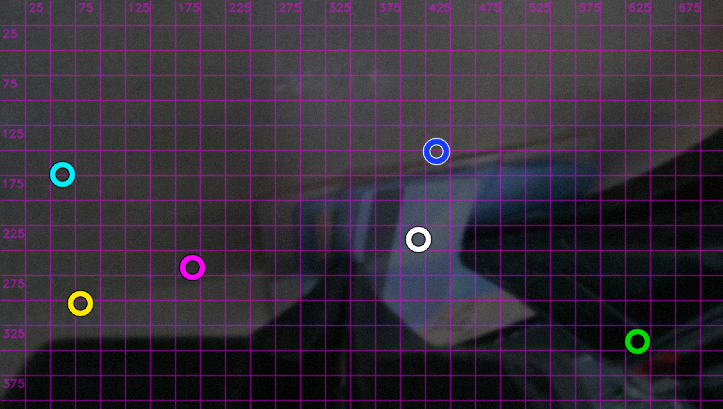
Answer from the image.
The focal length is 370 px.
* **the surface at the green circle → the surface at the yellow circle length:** 20.7 centimeters
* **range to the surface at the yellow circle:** 11.8 centimeters
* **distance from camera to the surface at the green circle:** 14.7 centimeters
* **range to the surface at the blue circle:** 14.2 centimeters
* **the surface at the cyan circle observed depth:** 9.3 centimeters
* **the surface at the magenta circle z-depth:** 12.8 centimeters
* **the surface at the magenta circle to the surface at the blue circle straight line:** 9.9 centimeters
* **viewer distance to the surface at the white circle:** 15.6 centimeters
